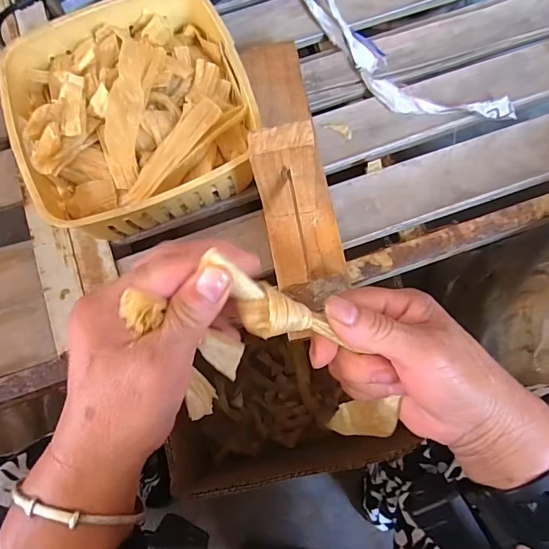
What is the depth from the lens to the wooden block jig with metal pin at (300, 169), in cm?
33.9
